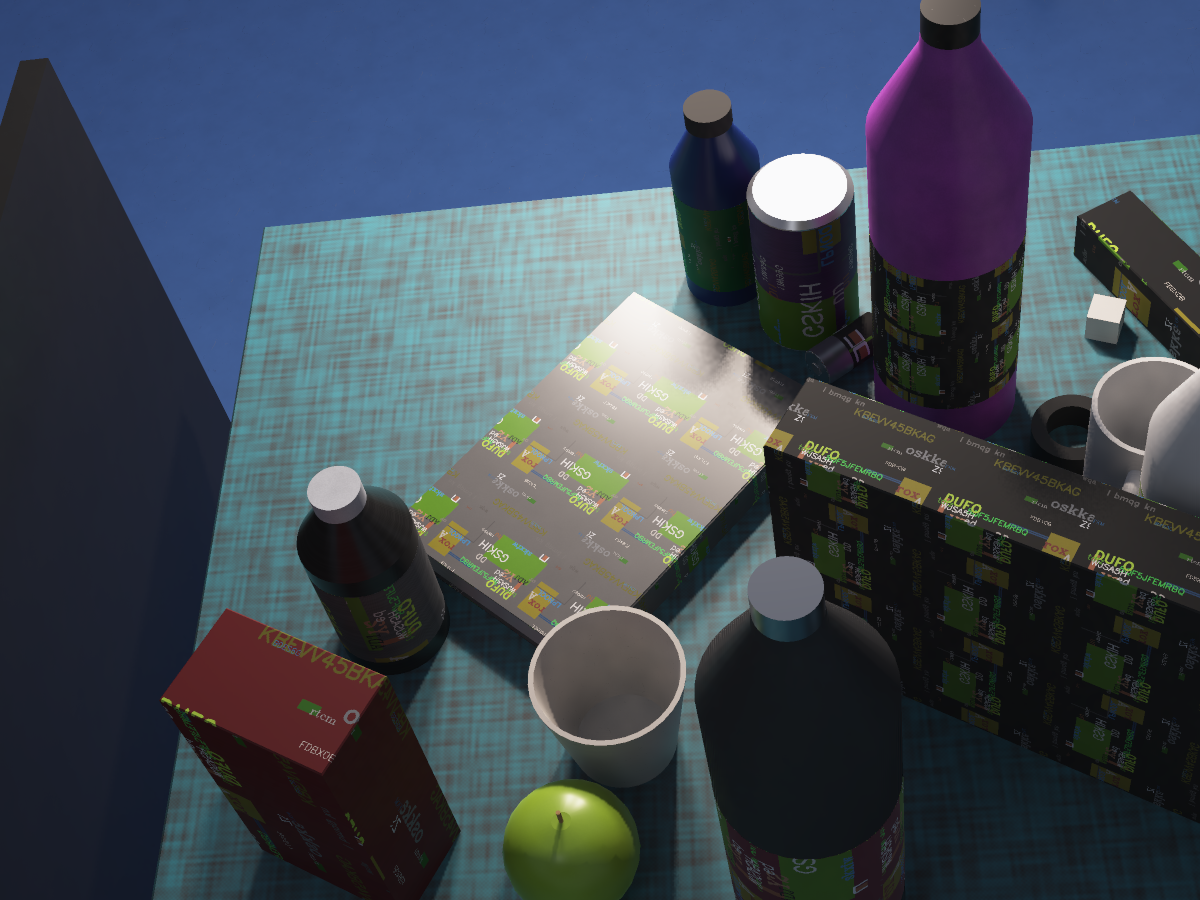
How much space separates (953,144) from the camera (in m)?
0.92

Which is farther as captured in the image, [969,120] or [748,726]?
[969,120]

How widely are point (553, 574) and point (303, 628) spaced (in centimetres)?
16.2

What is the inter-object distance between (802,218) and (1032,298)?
19.2 centimetres

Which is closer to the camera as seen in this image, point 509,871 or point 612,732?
point 509,871

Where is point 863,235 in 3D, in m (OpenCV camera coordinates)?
(0.182, -0.148, 1.227)

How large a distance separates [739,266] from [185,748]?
18.37 inches

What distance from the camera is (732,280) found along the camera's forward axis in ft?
3.89

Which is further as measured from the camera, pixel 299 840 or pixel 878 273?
pixel 878 273

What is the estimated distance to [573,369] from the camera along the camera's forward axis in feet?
3.80

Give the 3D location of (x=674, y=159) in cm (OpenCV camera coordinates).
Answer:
(4.7, -18.5, 113.3)

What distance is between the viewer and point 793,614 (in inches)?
27.17

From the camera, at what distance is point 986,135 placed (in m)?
0.92

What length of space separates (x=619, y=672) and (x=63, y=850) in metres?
0.39

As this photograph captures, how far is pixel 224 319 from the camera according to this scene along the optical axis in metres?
2.50

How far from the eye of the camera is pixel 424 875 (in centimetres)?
97.3

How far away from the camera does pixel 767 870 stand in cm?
81.7
